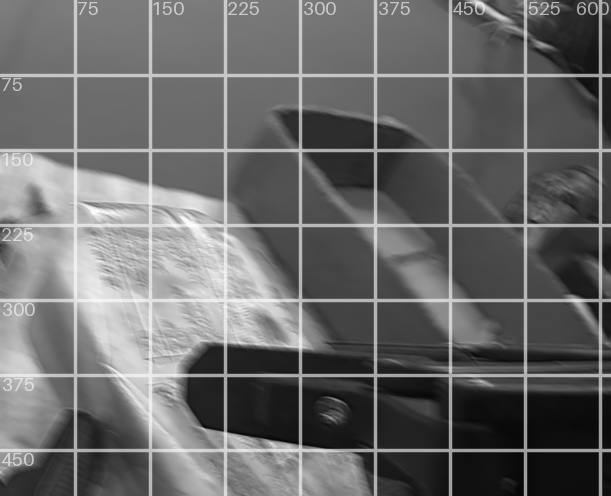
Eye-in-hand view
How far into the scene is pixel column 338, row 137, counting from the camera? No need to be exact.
approx. 353 mm
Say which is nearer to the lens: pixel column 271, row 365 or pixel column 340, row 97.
pixel column 271, row 365
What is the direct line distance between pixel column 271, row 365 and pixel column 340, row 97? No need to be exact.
approx. 672 mm
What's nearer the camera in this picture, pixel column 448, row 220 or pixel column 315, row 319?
pixel column 315, row 319
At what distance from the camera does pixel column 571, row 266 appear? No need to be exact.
approx. 836 mm
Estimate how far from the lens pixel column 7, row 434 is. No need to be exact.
approx. 146 mm
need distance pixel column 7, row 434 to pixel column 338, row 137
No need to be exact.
approx. 279 mm
